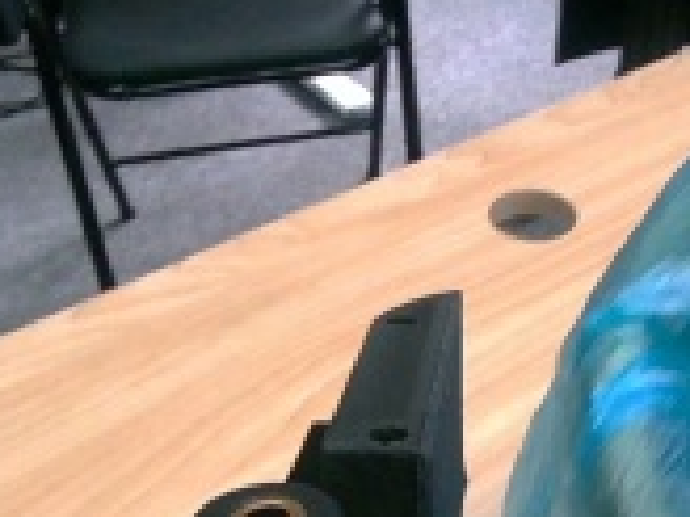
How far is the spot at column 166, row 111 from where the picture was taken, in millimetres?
approx. 1873 mm
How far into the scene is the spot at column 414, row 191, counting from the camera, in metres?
approx. 0.541 m
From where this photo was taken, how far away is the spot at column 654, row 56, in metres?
approx. 1.567 m
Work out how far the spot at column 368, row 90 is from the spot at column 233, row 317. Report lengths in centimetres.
approx. 142.9 cm
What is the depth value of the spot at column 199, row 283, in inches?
approx. 19.2 in
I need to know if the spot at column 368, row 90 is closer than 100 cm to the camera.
no
